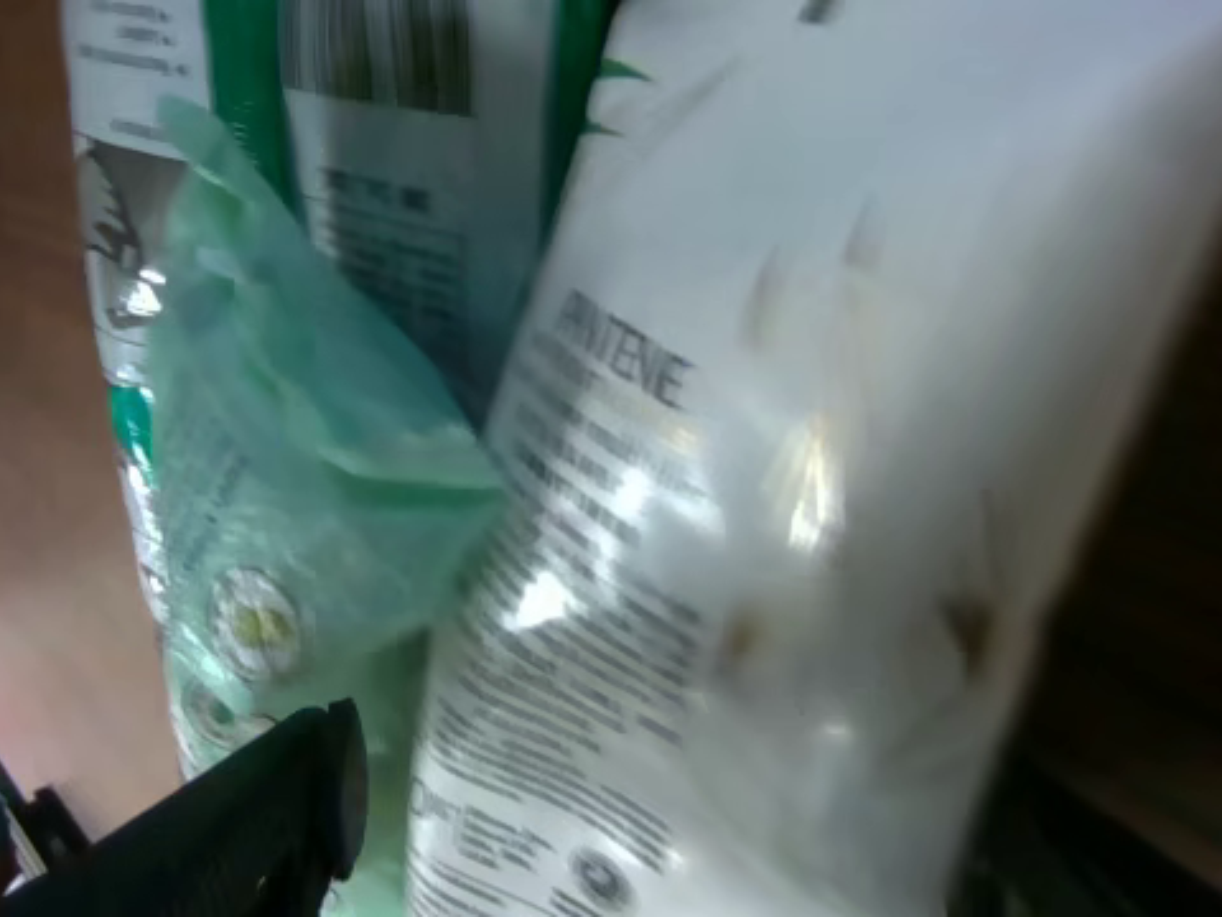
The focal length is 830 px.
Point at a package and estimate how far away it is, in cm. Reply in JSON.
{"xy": [899, 202], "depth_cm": 5.4}
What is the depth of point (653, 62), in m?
0.077
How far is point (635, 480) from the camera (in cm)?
7.2
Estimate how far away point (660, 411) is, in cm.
6.9
